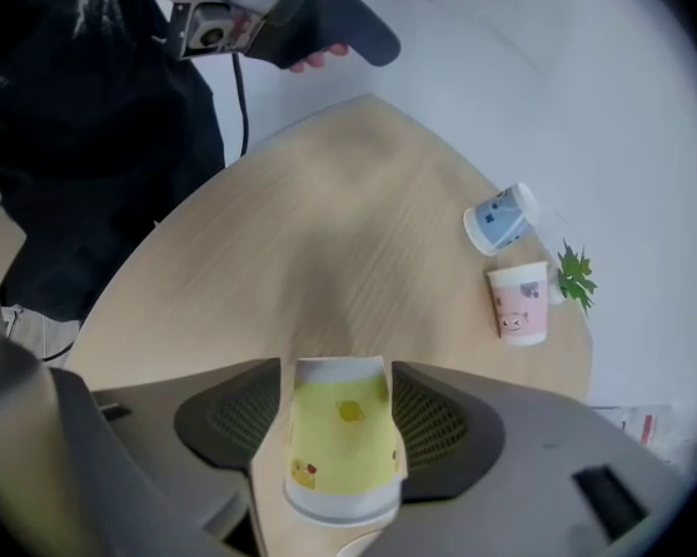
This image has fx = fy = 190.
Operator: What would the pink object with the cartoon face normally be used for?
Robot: It is a paper cup, normally used for holding drinks.
Operator: Which is nearest the camera out of the yellow paper cup located at [340, 434] and the point at [414, 339]?
Robot: the yellow paper cup located at [340, 434]
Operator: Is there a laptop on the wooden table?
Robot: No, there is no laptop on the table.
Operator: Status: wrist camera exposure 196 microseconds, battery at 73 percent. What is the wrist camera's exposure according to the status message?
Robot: The wrist camera's exposure is 196 microseconds.
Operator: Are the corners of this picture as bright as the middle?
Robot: No, the picture darkens to black at some of its corners.
